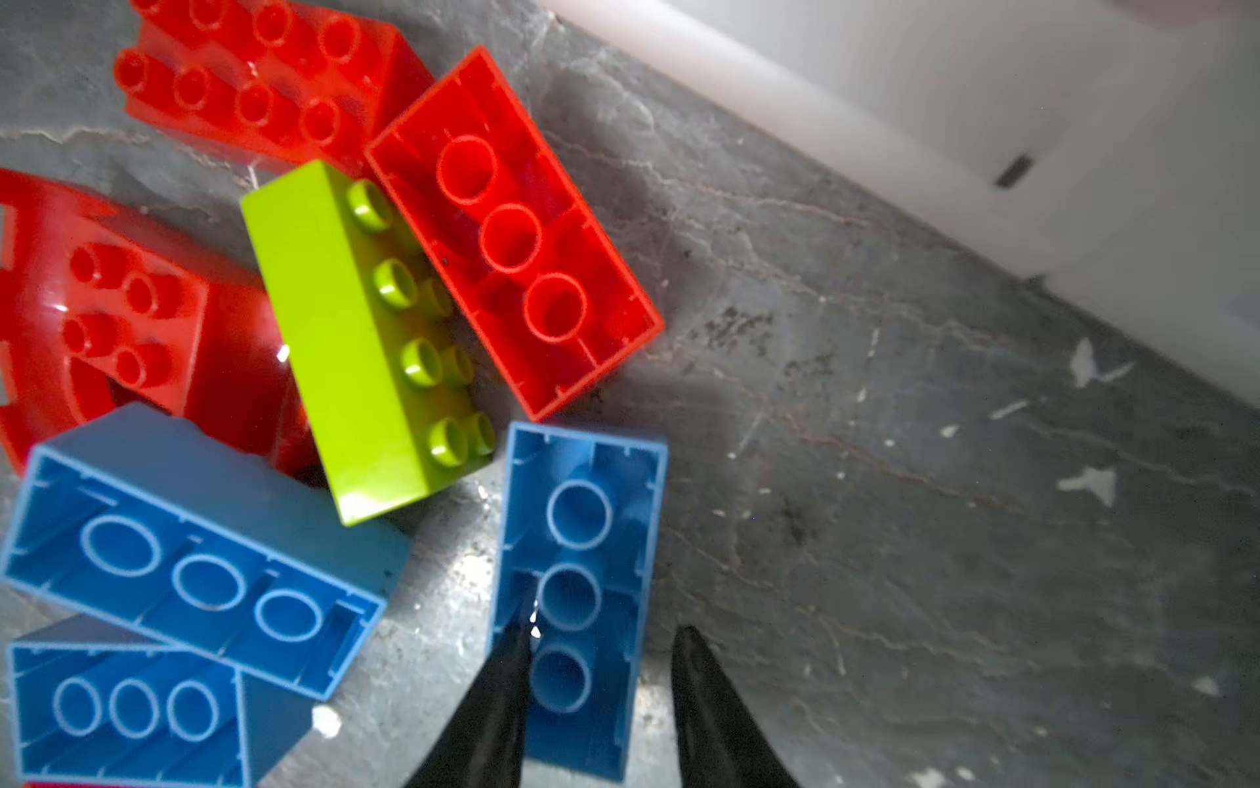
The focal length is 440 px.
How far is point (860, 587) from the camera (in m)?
0.103
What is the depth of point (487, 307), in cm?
9.5
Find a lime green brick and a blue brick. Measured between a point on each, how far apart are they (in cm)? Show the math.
Lime green brick: pixel (361, 299), depth ≈ 8.4 cm
Blue brick: pixel (164, 534), depth ≈ 8.9 cm
Difference across the image ≈ 6.1 cm
Depth difference = 8.9 − 8.4 = 0.5 cm
Straight-line distance = √(difference across the image² + depth difference²) = √(6.1² + 0.5²) = 6.1 cm
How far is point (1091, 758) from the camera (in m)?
0.098
